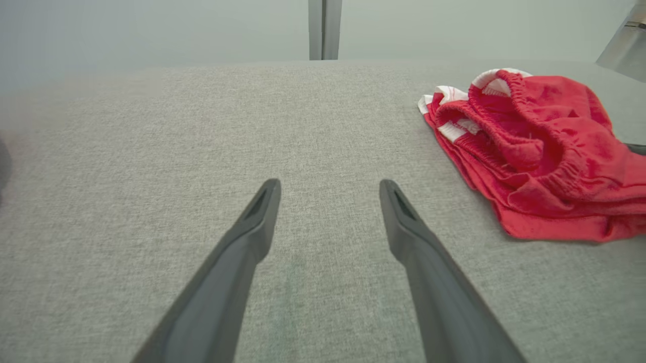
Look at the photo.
The spot at (146, 320) is how far from the garment at (544, 151)?

10 inches

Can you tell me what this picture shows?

A crumpled red piece of clothing with white trim lies on a grey textured surface, with two dark gripper fingers reaching in from the bottom of the view.

Out of the spot at (146, 320) and the spot at (334, 143), which one is the farther away?

The spot at (334, 143)

Compare the depth of the garment at (544, 151) and the spot at (212, 17); which is closer to the camera?

The garment at (544, 151)

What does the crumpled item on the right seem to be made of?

It seems to be made of soft fabric.

